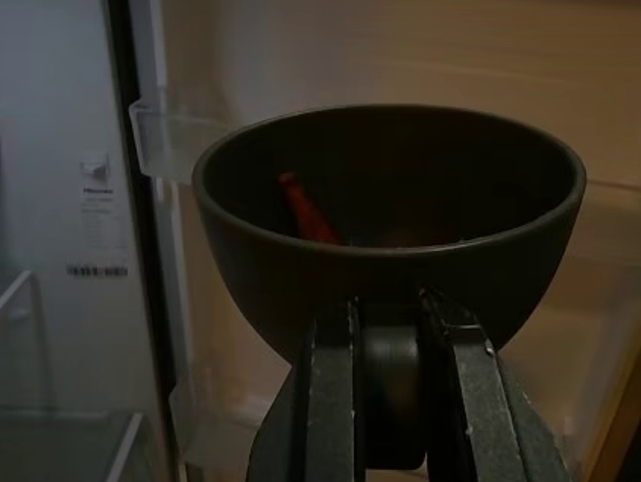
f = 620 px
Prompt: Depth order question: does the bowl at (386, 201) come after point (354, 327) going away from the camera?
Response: Yes.

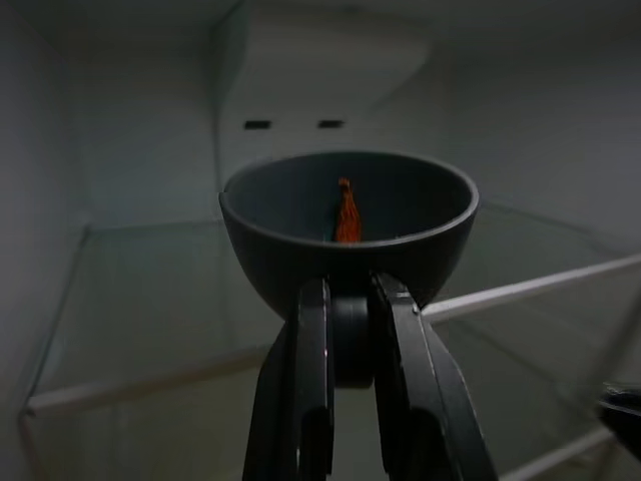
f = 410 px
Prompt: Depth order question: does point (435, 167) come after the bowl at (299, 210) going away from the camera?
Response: No.

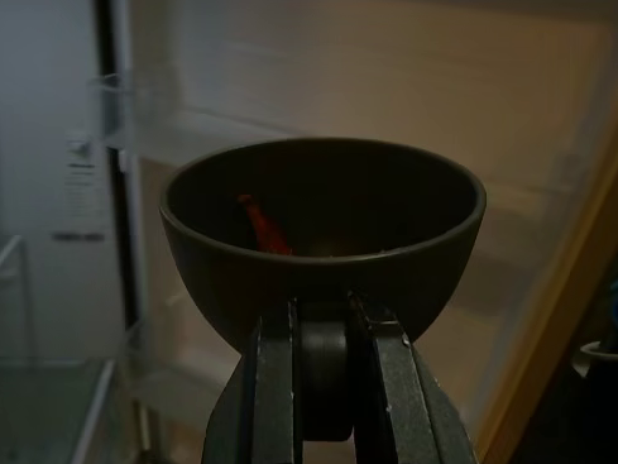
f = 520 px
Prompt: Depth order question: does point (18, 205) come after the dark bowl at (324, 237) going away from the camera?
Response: Yes.

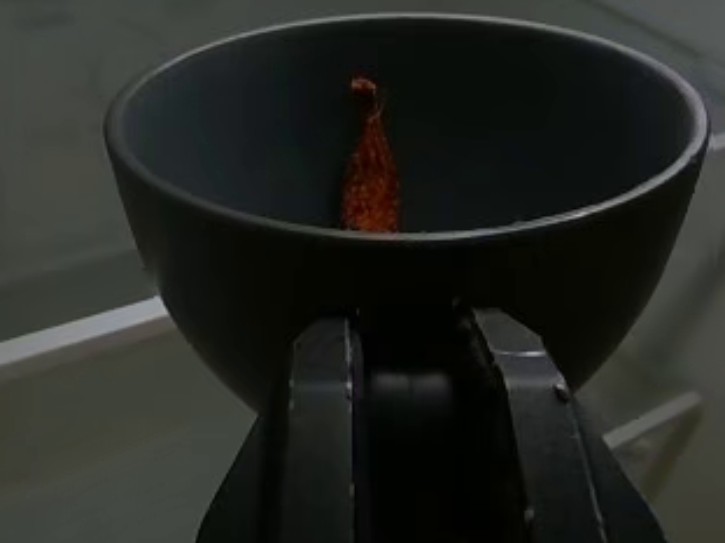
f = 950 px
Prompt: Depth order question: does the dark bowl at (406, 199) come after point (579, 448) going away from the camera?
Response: Yes.

